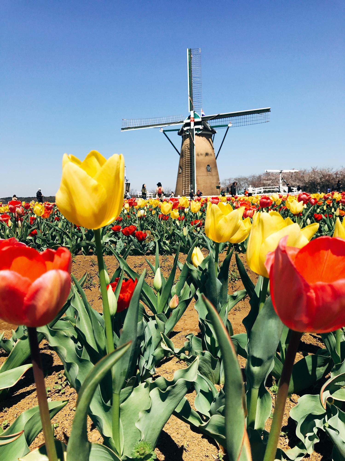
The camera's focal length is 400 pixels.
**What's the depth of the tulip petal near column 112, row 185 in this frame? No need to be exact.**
37 centimeters

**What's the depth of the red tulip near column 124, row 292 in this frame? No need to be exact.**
56 centimeters

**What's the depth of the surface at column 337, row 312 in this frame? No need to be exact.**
27 centimeters

